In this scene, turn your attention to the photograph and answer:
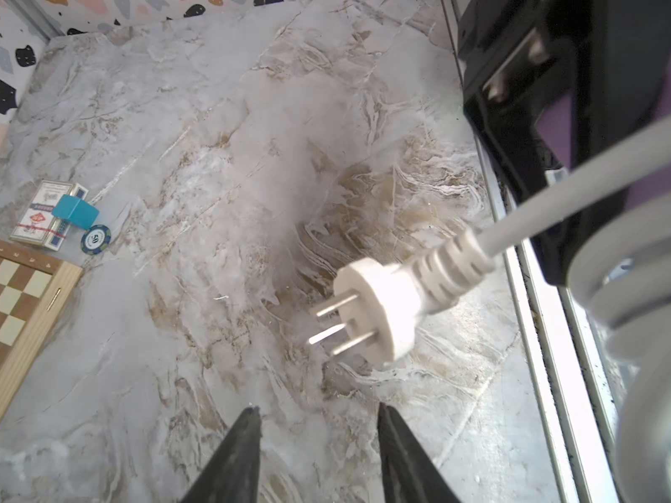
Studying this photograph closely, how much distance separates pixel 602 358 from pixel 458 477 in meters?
0.17

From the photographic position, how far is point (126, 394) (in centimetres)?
28.0

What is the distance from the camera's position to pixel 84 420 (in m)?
0.27

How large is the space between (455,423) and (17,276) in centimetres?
49.1

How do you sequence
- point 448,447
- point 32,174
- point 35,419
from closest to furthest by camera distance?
point 448,447 → point 35,419 → point 32,174

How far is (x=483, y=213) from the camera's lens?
332 millimetres

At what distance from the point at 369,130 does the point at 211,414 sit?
0.37 m

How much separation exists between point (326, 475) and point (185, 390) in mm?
158

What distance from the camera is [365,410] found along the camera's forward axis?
26.3cm

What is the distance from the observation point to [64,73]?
1.583 feet

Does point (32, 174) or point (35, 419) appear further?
point (32, 174)

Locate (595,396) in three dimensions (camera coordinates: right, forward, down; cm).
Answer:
(23.1, 26.0, 12.1)

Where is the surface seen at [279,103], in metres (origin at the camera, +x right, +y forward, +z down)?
(-0.083, 0.417, -0.203)

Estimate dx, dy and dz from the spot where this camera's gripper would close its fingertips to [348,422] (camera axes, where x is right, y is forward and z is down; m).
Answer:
(0.017, 0.167, 0.096)

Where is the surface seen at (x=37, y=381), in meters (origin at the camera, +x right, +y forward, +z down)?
(-0.328, 0.289, 0.134)

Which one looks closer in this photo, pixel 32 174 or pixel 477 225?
pixel 477 225

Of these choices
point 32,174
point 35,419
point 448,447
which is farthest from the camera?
point 32,174

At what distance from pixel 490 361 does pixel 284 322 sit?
0.674 feet

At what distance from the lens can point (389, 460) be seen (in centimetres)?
7.8

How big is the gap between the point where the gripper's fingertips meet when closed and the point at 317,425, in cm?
19.5

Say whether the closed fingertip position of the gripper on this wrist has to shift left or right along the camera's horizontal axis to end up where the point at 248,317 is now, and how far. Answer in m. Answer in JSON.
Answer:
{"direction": "left", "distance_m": 0.092}

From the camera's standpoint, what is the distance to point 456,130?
37.8cm

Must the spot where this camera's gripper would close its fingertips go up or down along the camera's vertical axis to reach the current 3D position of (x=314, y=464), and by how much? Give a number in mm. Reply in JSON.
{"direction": "down", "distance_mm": 127}

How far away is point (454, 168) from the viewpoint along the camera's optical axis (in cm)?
35.6

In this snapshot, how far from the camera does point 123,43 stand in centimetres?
50.1

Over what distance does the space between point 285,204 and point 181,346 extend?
0.632ft
